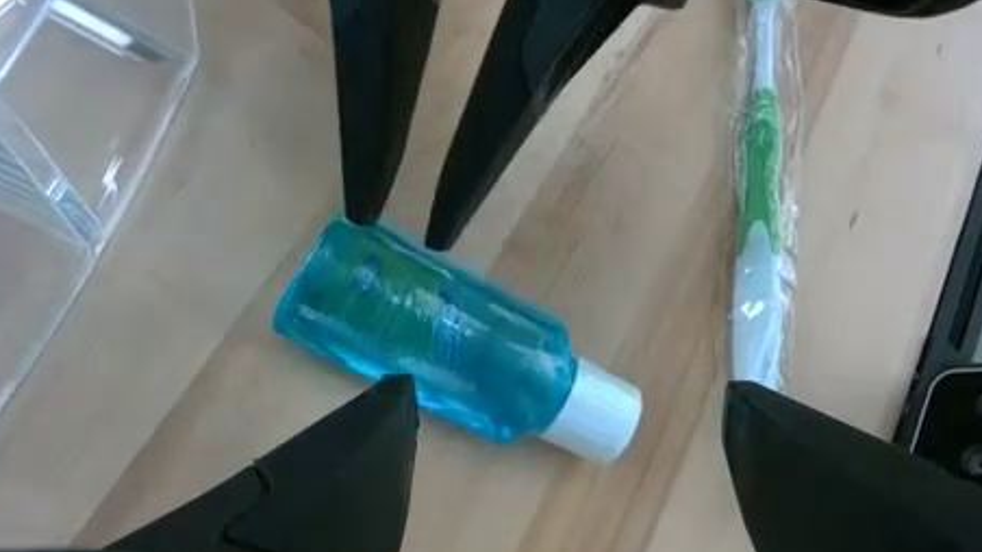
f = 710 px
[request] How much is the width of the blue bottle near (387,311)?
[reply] 34 mm.
